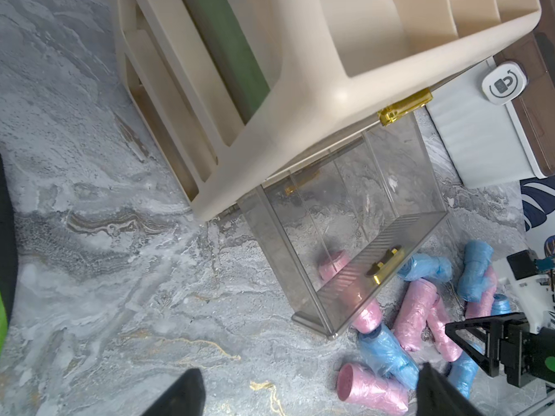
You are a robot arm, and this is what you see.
Operator: Which one, up or down in the camera frame, makes the tool point straight at the beige organizer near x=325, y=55?
Robot: Up
Operator: Tell me whether the jaws would still fall short of the beige organizer once pushed 5 centimetres along their axis. Write 1 for yes and 0 for no.
Robot: 0
